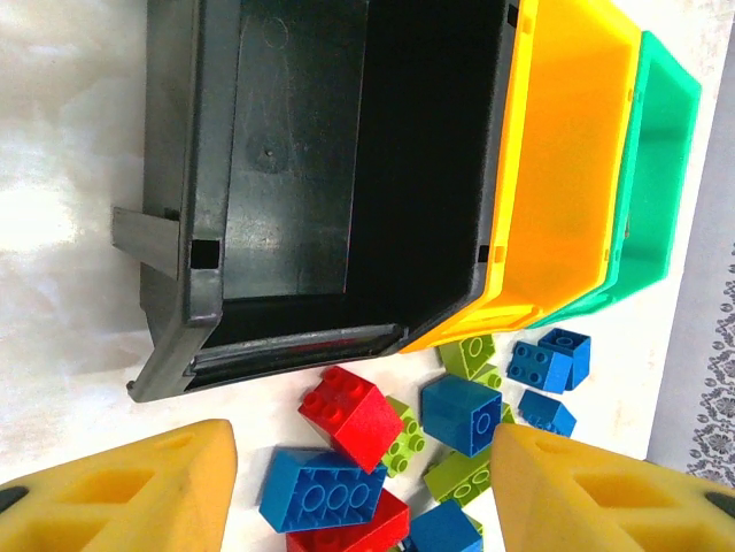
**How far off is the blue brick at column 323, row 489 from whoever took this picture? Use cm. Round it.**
22 centimetres

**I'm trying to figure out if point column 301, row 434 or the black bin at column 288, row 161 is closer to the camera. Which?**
the black bin at column 288, row 161

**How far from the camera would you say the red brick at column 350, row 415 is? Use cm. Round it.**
21 centimetres

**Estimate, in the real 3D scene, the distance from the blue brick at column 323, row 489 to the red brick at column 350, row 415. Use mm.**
41 millimetres

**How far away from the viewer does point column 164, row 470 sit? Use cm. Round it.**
7 centimetres

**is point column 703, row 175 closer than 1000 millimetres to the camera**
yes

